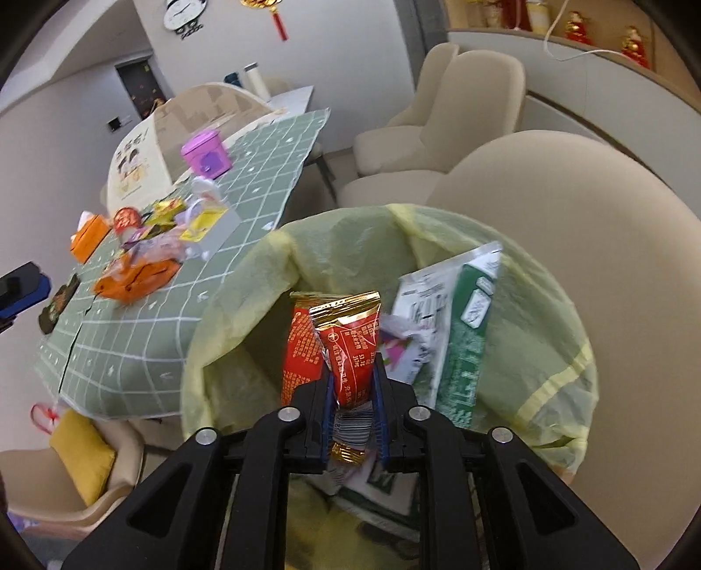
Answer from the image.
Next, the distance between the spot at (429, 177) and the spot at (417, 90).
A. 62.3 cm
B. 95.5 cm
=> A.
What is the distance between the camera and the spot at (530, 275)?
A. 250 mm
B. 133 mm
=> B.
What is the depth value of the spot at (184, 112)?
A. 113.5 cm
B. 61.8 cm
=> B.
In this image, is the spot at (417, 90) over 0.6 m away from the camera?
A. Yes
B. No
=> A.
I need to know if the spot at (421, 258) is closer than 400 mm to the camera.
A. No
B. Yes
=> B.
